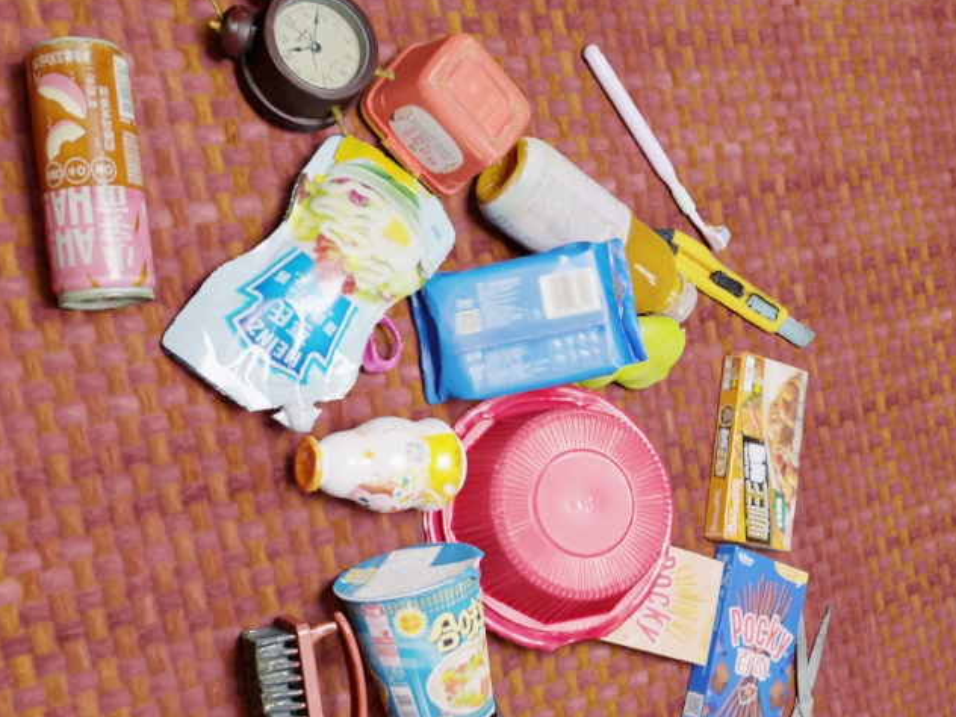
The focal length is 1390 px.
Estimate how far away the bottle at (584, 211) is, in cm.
101.3
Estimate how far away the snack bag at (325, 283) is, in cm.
89.1
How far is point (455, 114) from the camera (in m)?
0.896
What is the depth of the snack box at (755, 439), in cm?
113.5
